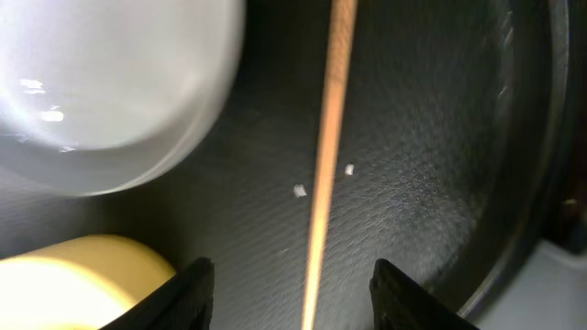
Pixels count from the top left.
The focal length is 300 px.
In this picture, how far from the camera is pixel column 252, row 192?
Its depth is about 0.169 meters.
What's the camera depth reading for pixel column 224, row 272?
Around 0.185 meters.
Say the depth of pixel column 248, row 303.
0.188 meters, roughly.
